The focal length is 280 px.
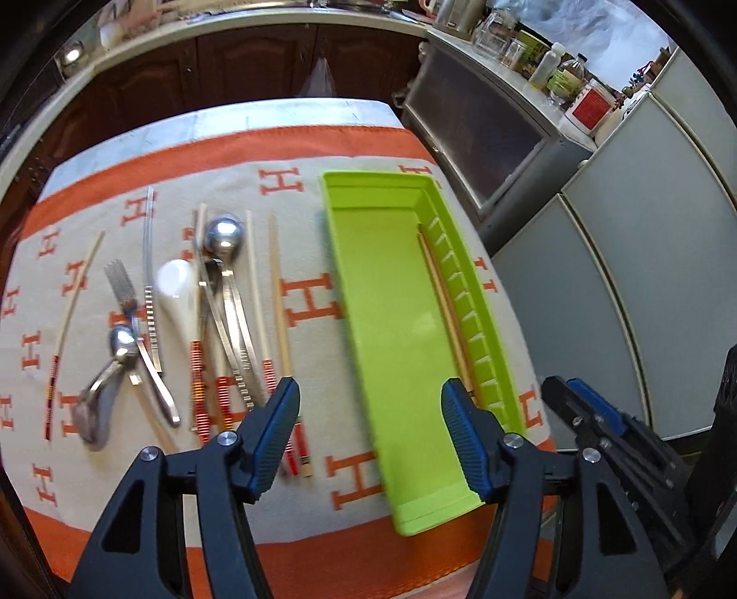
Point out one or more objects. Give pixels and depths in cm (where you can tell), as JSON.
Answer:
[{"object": "orange-and-beige cloth", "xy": [304, 303], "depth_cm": 23.5}, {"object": "fork", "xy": [121, 280]}, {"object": "white spoon", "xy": [178, 285], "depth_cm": 19.8}]

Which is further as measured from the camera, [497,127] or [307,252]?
[497,127]

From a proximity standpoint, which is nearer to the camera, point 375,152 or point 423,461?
point 423,461

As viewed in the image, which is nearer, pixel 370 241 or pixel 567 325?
pixel 370 241

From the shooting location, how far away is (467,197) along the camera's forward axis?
0.69 meters

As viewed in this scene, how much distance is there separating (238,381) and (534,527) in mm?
204

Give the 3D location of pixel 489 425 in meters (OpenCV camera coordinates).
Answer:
(0.041, 0.037, 0.083)

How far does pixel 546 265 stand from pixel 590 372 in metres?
0.26

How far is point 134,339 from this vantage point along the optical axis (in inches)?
7.24

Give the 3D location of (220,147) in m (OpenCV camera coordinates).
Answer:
(-0.188, -0.213, 0.284)

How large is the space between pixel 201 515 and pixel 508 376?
217 mm

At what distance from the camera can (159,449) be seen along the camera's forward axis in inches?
2.43

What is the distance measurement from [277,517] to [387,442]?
106mm

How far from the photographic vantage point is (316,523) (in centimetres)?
16.9

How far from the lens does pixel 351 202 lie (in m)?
0.27

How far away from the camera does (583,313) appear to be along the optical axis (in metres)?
0.46

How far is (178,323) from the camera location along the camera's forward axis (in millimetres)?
194

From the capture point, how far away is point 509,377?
199 millimetres
